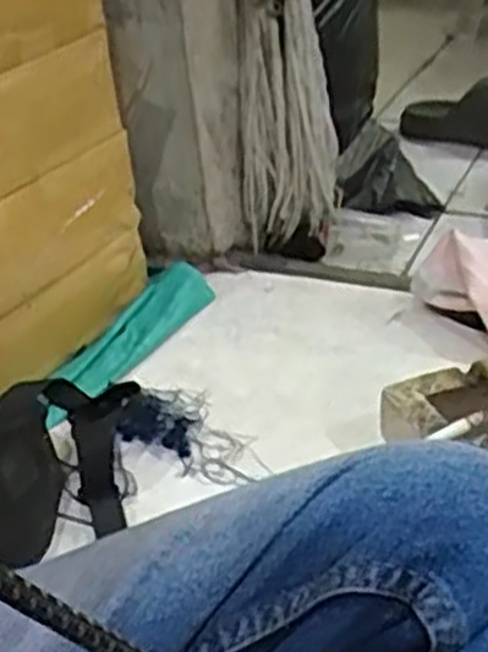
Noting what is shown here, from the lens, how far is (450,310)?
2.802 feet

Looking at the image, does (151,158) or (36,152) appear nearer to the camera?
(36,152)

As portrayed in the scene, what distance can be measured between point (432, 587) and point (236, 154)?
0.737 metres

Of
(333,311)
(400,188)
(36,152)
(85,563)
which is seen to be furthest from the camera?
(400,188)

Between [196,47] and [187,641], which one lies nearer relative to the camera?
[187,641]

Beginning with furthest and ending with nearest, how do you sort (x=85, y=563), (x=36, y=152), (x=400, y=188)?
(x=400, y=188) > (x=36, y=152) > (x=85, y=563)

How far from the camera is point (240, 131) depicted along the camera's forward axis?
96.5 cm

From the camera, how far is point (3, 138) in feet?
2.386

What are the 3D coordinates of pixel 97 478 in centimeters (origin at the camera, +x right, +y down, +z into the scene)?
(-10.9, 11.3, 68.6)

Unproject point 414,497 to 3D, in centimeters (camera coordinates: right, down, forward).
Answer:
(5.5, 5.6, 30.5)

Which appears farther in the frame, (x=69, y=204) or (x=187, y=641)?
(x=69, y=204)

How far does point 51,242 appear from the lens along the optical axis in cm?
77.5

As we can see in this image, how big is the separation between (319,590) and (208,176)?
2.281 ft

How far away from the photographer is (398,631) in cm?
28.7

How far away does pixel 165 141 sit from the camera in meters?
0.934

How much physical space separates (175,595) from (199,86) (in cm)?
66.7

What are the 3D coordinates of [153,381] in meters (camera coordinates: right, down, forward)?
(-0.079, 0.048, 0.816)

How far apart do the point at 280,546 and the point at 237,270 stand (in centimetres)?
66.3

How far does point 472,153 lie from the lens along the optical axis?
129.1 centimetres

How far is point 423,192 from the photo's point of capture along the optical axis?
3.996 ft

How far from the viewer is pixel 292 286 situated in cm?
92.2

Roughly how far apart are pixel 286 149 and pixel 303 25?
0.116 metres

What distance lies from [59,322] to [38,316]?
3.0cm
